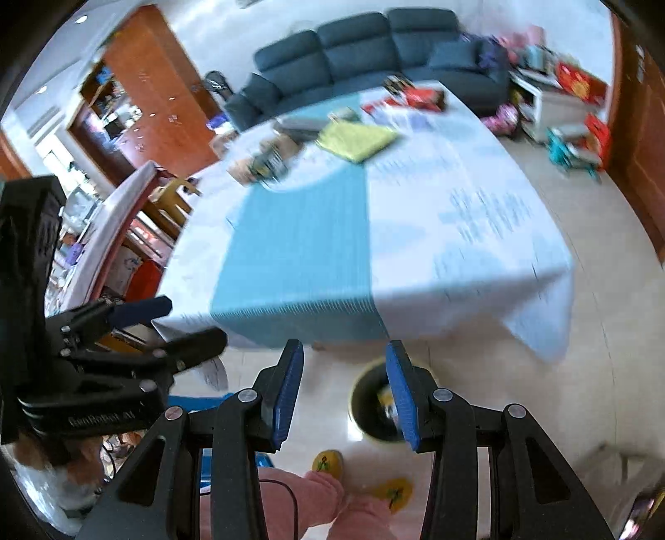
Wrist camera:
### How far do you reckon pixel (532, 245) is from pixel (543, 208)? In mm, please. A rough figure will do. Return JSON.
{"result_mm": 75}

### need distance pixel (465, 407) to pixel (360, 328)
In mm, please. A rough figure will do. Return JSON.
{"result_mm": 281}

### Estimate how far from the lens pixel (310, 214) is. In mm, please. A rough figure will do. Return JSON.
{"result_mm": 371}

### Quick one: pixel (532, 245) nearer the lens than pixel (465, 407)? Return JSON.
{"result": false}

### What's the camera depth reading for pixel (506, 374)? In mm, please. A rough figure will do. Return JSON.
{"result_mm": 715}

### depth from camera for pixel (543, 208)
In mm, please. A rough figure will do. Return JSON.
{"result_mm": 256}

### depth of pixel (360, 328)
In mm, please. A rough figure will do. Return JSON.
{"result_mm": 357}

